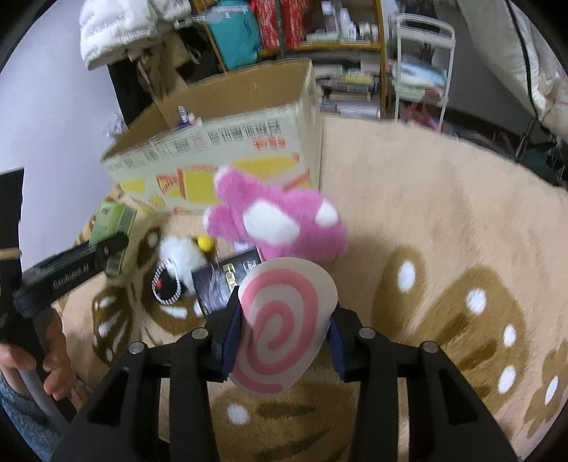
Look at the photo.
Operator: Give the depth of the pink swirl cushion at column 282, row 320 relative to the camera.
Robot: around 93 millimetres
Operator: Give the depth of the spot at pixel column 185, row 111 relative to the camera.
Robot: around 271 millimetres
Operator: Give the depth of the spot at pixel column 255, row 63 relative to the camera.
Robot: around 709 millimetres
Operator: Give the depth of the spot at pixel column 194, row 277 relative to the camera.
Robot: around 179 millimetres
Operator: Give the depth of the spot at pixel column 409, row 119 relative to the camera.
Robot: around 745 millimetres
Operator: Give the depth of the spot at pixel column 145, row 254 relative to the camera.
Robot: around 246 millimetres
Operator: Say the depth of the spot at pixel column 468, row 189.
Robot: around 189 millimetres
